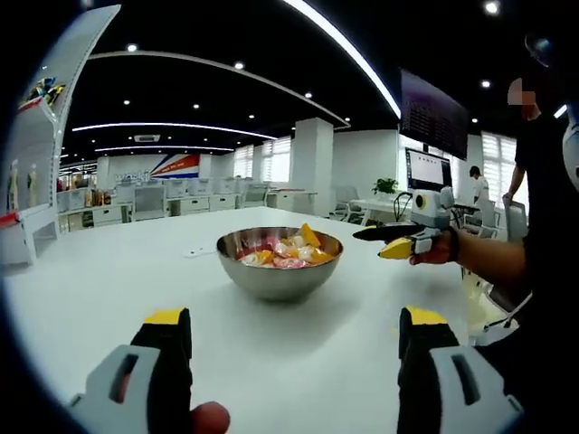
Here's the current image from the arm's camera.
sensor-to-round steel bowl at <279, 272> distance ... 20.9 cm
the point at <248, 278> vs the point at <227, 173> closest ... the point at <248, 278>
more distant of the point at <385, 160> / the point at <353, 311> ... the point at <385, 160>
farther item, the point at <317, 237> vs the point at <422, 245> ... the point at <317, 237>
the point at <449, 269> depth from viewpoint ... 36.7 cm
